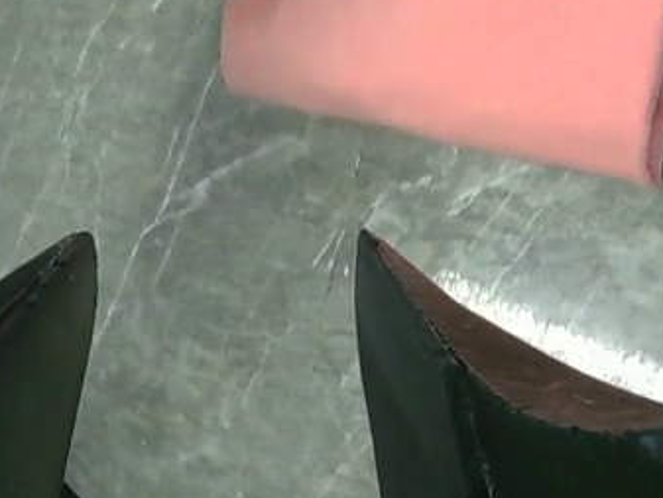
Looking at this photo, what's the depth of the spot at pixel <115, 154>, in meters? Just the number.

0.530

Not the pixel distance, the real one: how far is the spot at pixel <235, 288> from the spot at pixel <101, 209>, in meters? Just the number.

0.147

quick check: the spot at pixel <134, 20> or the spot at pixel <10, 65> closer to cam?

spot at pixel <134, 20>

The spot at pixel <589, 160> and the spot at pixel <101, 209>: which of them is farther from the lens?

spot at pixel <101, 209>

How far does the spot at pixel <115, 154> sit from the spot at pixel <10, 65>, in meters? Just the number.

0.177

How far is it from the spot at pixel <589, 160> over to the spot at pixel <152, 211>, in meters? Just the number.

0.298

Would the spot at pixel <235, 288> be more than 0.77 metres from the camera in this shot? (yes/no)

No.

